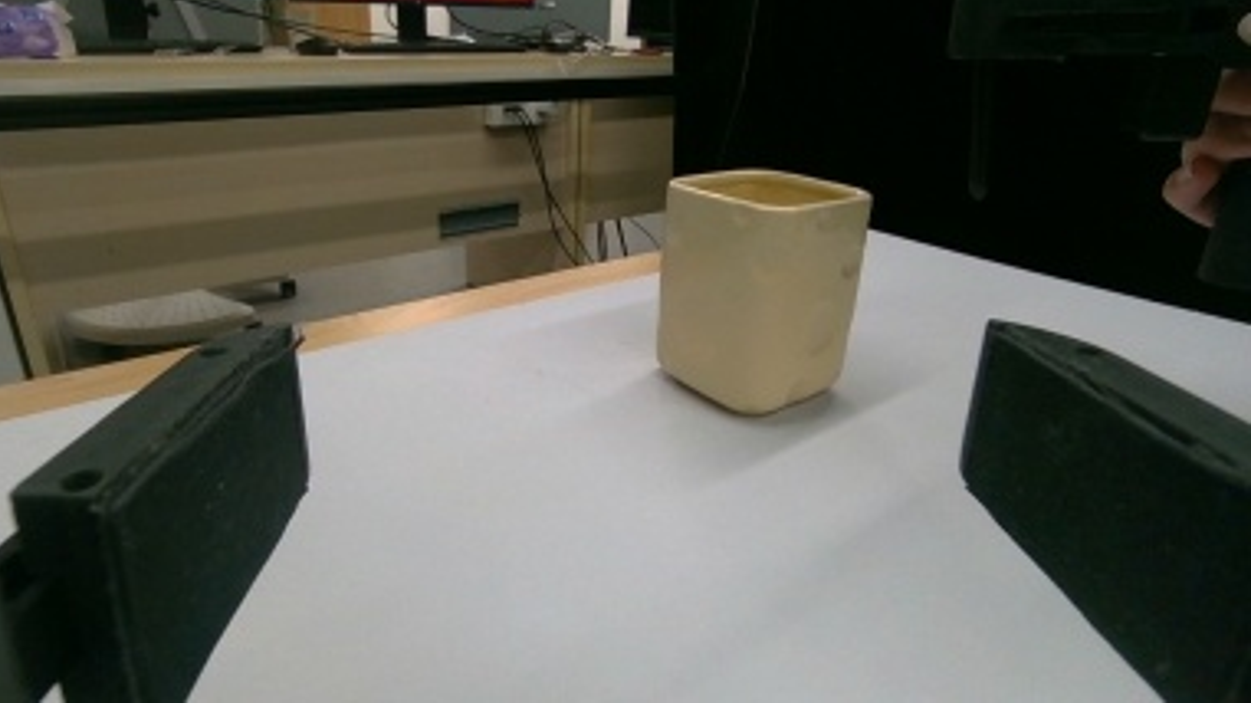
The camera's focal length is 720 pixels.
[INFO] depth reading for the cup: 321 millimetres
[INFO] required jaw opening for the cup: 97 millimetres
